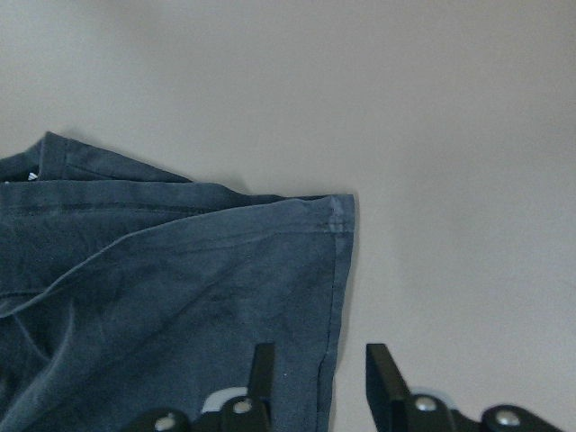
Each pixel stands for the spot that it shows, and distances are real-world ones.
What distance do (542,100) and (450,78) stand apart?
62 mm

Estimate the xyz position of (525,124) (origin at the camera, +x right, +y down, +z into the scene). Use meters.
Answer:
(0.156, -0.060, 0.275)

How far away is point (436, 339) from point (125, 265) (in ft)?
0.658

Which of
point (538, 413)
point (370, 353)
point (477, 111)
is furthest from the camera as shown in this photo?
point (477, 111)

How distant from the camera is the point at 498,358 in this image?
0.247 m

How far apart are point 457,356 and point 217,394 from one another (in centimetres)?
18.1

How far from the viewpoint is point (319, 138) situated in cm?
28.2

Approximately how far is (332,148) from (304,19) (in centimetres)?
9.7

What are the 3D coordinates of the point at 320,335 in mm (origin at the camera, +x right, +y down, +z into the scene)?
(20, 76, 261)

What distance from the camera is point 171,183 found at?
0.281 metres

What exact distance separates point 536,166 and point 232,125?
0.203 meters

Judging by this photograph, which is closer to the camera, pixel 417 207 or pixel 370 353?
pixel 370 353

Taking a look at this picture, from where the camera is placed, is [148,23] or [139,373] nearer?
[139,373]

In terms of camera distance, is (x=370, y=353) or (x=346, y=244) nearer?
(x=370, y=353)

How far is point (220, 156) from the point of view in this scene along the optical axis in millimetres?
286

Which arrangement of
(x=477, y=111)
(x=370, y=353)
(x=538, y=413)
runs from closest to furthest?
1. (x=370, y=353)
2. (x=538, y=413)
3. (x=477, y=111)

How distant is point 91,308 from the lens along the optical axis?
26.8 centimetres

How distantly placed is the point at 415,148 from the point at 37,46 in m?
0.295

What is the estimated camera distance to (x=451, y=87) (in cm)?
28.0

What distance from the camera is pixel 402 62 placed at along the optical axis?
0.284 m

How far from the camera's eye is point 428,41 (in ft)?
0.933

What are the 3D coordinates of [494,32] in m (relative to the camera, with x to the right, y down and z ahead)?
(0.141, -0.125, 0.285)

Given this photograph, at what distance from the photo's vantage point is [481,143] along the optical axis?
27.3 cm
